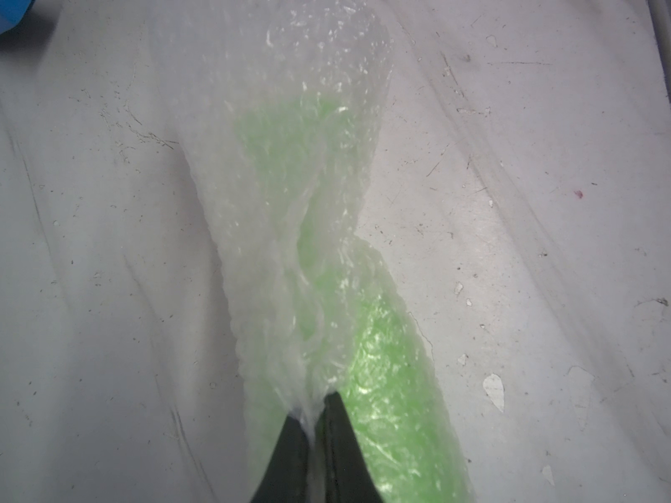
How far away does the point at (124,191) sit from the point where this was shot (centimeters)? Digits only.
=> 20.1
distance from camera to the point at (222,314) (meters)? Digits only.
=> 0.183
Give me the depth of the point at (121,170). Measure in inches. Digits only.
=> 8.0
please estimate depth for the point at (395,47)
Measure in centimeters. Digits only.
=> 21.4
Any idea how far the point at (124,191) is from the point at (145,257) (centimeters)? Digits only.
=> 5.2
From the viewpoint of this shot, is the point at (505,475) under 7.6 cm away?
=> no
